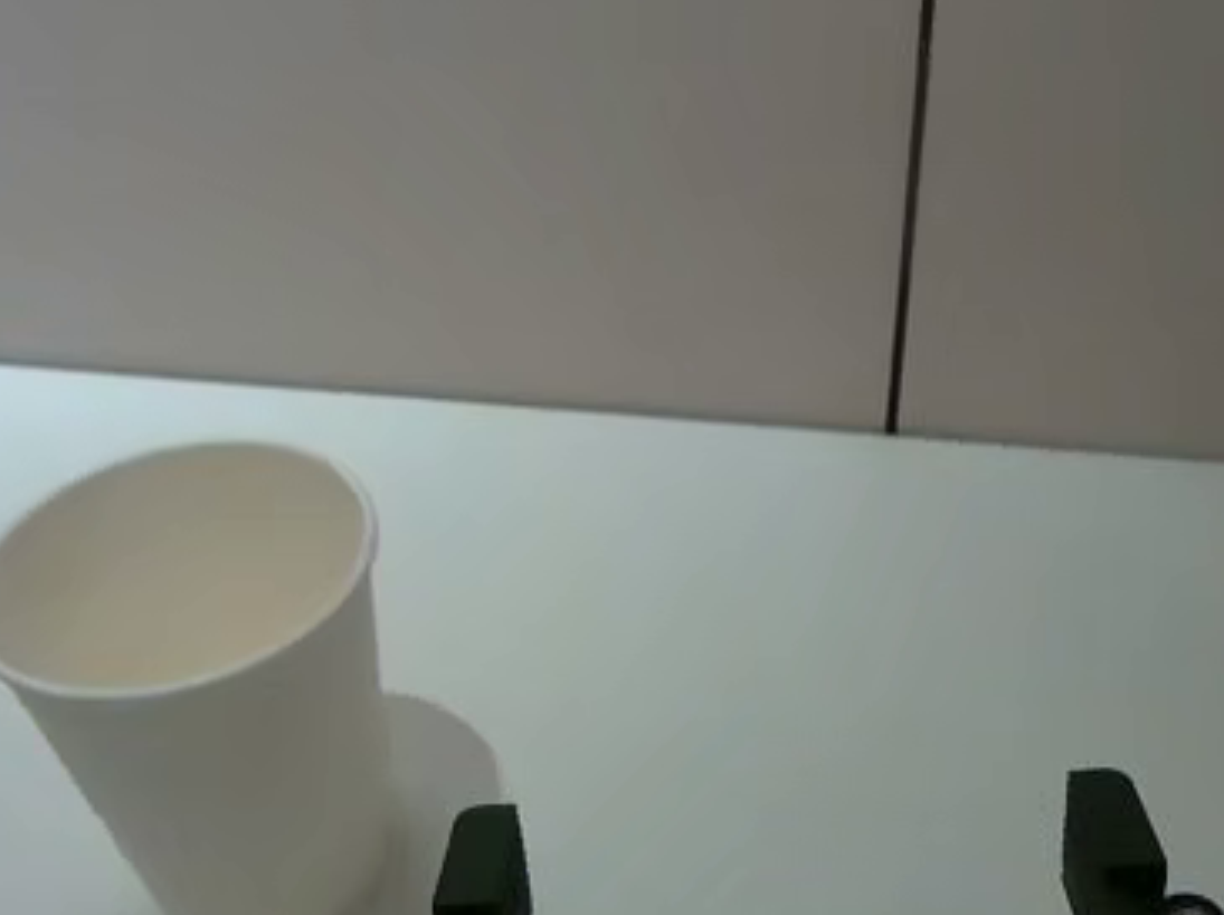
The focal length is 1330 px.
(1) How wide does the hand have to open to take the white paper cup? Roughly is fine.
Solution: Approximately 9 cm.
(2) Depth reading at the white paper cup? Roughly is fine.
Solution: Approximately 34 cm.
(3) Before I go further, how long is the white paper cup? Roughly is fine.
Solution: Approximately 13 cm.
